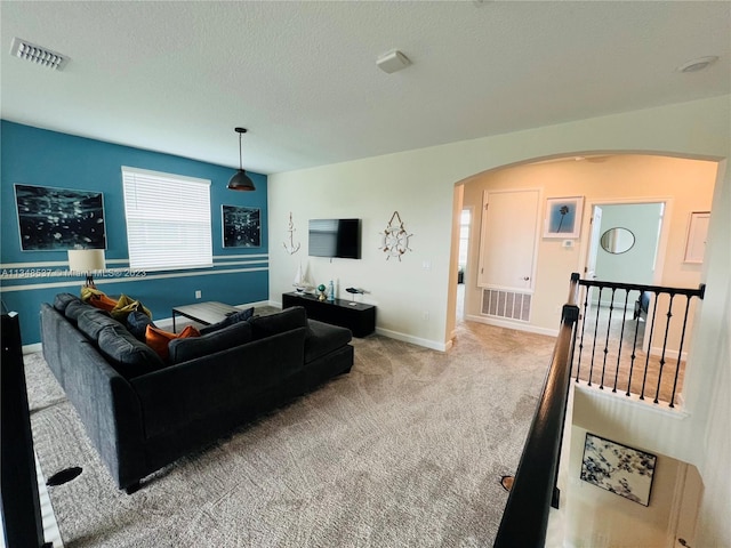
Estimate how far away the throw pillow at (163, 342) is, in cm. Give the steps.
Edge pixels: (144, 335), (199, 336)
Actual size: about 38.3 cm
Apparent size = sqrt((199 - 144)^2 + (336 - 335)^2) = 55 px
Focal length: about 310 px
Depth = focal length * actual size / apparent size = 310 * 38.3 / 55 = 215.9 cm
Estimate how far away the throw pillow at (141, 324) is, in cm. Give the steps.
Edge pixels: (129, 313), (153, 325)
Actual size: about 21.4 cm
Apparent size = sqrt((153 - 129)^2 + (325 - 313)^2) = 27 px
Depth = focal length * actual size / apparent size = 310 * 21.4 / 27 = 245.7 cm
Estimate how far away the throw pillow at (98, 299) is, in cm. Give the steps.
Edge pixels: (81, 289), (113, 308)
Actual size: about 38.1 cm
Apparent size = sqrt((113 - 81)^2 + (308 - 289)^2) = 37 px
Depth = focal length * actual size / apparent size = 310 * 38.1 / 37 = 319.2 cm
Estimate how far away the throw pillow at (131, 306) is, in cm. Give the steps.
Edge pixels: (115, 304), (151, 319)
Actual size: about 36.8 cm
Apparent size = sqrt((151 - 115)^2 + (319 - 304)^2) = 39 px
Depth = focal length * actual size / apparent size = 310 * 36.8 / 39 = 292.5 cm
